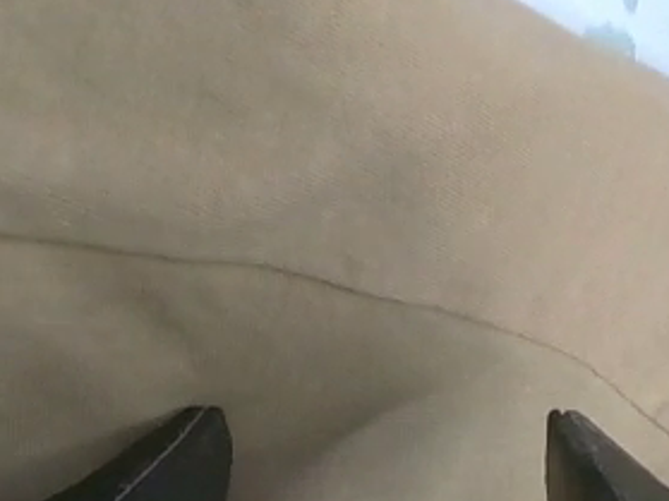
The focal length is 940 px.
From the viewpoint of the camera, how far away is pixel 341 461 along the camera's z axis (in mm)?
164

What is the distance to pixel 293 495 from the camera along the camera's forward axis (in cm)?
15.9

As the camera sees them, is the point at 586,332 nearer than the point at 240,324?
No

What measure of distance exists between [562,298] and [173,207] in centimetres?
8.7

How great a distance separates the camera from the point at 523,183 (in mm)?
176

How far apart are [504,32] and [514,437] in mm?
78

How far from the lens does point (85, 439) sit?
5.36 inches

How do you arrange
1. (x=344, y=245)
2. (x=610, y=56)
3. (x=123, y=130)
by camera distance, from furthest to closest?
(x=610, y=56) > (x=344, y=245) > (x=123, y=130)

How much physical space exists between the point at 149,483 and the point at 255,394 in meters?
0.042

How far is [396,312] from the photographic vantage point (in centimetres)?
16.3

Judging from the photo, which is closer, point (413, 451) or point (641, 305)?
point (413, 451)

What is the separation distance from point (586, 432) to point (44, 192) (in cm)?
8.0

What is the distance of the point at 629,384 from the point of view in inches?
8.06

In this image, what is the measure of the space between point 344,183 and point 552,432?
51mm

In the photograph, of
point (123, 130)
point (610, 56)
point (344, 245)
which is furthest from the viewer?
point (610, 56)

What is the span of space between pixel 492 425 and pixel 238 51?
8.7 centimetres

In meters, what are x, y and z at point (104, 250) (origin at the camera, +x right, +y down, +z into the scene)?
(-0.032, 0.000, 0.134)

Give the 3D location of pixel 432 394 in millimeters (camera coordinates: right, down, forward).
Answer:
(18, 27, 171)

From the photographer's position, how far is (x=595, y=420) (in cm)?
19.9

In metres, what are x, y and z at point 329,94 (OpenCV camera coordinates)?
(0.000, -0.024, 0.147)

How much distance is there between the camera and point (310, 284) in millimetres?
152

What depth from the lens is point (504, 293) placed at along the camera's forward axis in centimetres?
17.7

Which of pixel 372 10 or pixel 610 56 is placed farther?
pixel 610 56
